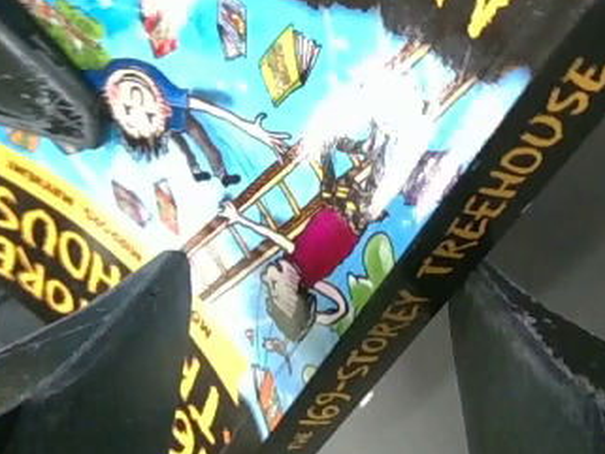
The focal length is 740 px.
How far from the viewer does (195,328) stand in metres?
0.170

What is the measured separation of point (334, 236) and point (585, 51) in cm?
5.4

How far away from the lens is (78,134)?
6.71 inches

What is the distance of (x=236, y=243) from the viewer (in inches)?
5.96

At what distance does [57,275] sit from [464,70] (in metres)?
0.138

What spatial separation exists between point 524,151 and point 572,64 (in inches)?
0.63

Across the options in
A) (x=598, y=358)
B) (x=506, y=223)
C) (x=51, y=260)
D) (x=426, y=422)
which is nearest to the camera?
(x=598, y=358)

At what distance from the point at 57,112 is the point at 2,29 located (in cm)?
2.1

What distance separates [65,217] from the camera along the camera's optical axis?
193 millimetres

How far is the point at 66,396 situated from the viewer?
0.268ft

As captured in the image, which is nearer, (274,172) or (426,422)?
(274,172)

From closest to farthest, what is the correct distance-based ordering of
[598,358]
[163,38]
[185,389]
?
1. [598,358]
2. [163,38]
3. [185,389]

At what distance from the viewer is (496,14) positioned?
3.87 inches

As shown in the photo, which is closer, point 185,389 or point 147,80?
point 147,80

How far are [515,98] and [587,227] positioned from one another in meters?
0.148

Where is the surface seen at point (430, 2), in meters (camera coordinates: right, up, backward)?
(0.019, 0.032, -0.104)

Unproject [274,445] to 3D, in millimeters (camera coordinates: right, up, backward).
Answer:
(-6, -47, -165)

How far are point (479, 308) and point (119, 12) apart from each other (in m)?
0.091

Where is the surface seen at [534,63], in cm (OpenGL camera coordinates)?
(3.1, 2.2, -9.7)

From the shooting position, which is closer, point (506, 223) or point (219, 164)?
point (506, 223)

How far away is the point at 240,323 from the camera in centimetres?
15.8

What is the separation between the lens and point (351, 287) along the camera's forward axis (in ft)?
0.431

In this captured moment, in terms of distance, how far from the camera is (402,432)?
0.271 meters
